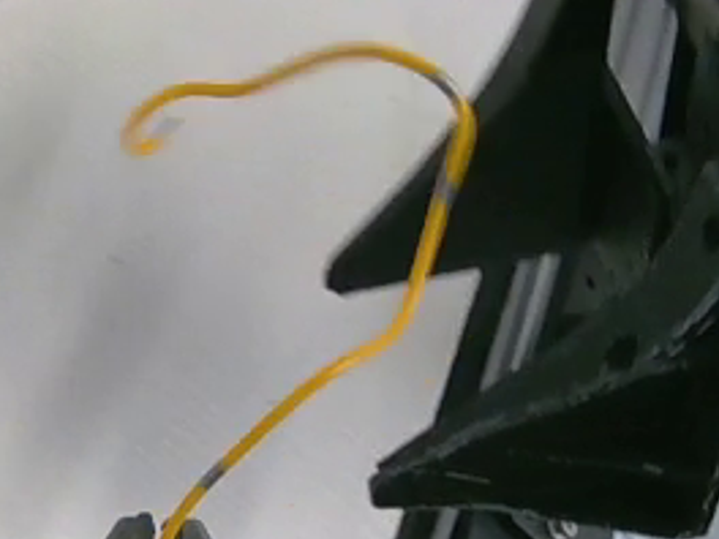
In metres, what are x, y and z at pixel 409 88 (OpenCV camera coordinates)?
(0.022, -0.084, 0.535)

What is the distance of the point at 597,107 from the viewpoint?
0.307 metres

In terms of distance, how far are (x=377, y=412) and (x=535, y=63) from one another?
20.5 cm

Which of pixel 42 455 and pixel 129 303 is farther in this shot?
pixel 129 303

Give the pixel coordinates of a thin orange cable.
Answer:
[317,382]

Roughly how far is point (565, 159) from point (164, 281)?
0.154 m

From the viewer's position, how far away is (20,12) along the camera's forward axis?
38.0 cm

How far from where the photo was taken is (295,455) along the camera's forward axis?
0.422 m

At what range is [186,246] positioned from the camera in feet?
1.341

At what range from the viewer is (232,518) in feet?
1.283

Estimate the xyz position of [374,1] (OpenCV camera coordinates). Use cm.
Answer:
(0.5, -12.4, 53.1)

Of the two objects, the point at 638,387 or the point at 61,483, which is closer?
the point at 638,387

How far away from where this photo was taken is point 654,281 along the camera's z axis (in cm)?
23.1

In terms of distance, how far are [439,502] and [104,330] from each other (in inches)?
5.95

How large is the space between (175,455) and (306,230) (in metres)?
0.123

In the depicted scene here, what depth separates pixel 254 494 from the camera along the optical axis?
40.2cm

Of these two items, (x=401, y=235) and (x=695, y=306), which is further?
(x=401, y=235)

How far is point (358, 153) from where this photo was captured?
19.52 inches
